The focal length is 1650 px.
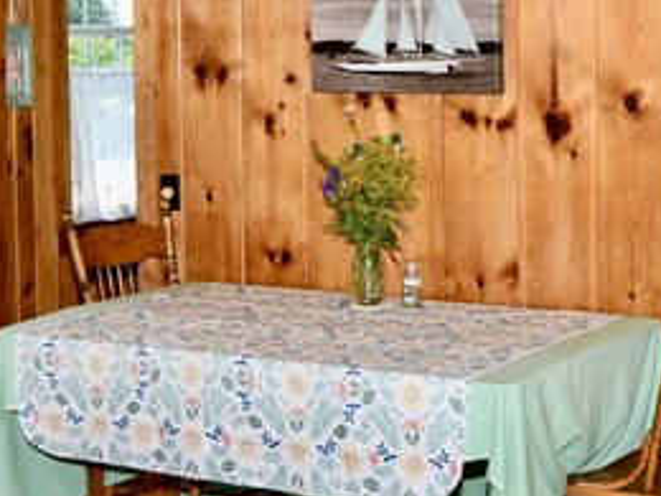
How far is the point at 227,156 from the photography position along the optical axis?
5.16m

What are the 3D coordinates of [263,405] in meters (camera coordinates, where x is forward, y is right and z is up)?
(4.00, -0.16, -0.38)

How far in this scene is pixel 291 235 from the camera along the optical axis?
16.7 feet

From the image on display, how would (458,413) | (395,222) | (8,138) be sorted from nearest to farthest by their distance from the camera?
(458,413), (395,222), (8,138)

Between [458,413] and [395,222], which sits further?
[395,222]

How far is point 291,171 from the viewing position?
16.6ft

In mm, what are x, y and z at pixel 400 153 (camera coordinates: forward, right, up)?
(4845, 202, 274)

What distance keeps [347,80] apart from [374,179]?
0.52 m

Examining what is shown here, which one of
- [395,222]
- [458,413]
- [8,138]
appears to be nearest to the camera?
[458,413]

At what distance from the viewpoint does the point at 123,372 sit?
4229mm

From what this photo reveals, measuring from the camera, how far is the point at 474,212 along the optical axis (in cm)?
477

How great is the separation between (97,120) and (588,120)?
2634 mm

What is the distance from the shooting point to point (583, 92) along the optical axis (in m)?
4.57

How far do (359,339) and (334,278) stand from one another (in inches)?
33.1

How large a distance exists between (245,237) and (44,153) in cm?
140

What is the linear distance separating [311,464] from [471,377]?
47cm

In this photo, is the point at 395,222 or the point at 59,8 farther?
the point at 59,8

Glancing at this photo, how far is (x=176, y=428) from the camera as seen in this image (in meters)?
4.16

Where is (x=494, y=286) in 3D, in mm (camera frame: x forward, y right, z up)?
(4761, 462, -107)

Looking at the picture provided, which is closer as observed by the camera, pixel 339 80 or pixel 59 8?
pixel 339 80

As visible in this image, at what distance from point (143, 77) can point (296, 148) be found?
610 mm

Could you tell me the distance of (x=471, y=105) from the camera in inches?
186

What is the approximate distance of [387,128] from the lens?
4883mm
